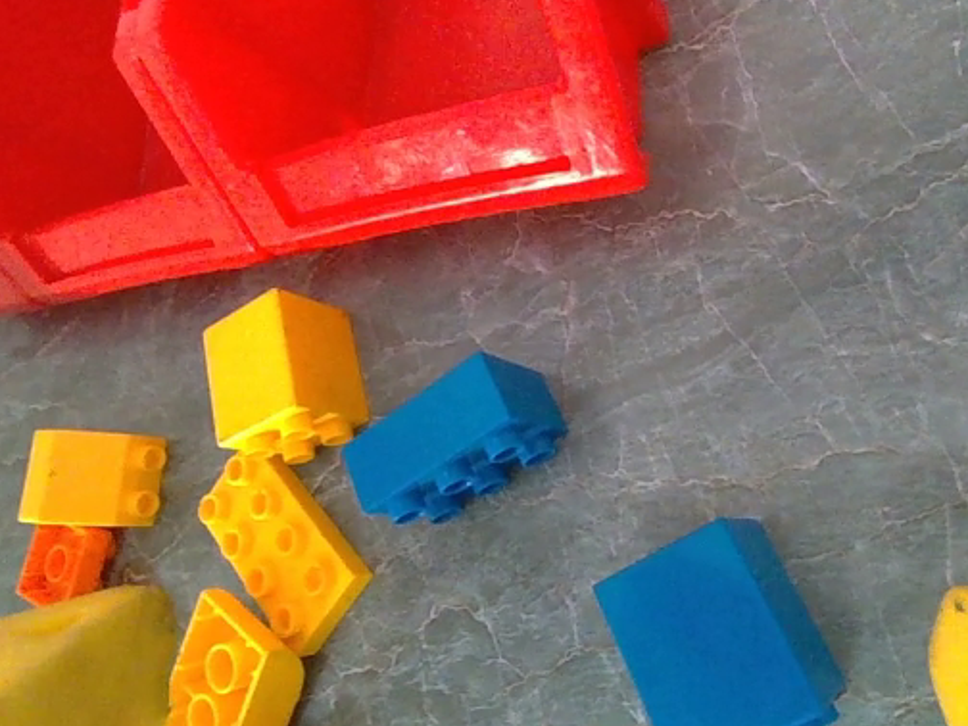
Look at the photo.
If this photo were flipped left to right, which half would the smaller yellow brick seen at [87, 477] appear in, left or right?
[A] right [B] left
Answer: A
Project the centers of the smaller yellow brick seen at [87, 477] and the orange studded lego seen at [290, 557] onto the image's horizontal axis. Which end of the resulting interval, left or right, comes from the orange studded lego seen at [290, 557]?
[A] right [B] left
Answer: A
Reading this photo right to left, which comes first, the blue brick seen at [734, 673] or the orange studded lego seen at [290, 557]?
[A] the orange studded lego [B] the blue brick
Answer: B
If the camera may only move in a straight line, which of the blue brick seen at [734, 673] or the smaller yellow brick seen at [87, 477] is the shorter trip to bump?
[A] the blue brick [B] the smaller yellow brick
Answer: A
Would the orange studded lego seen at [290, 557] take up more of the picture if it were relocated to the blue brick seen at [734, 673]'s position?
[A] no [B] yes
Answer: B
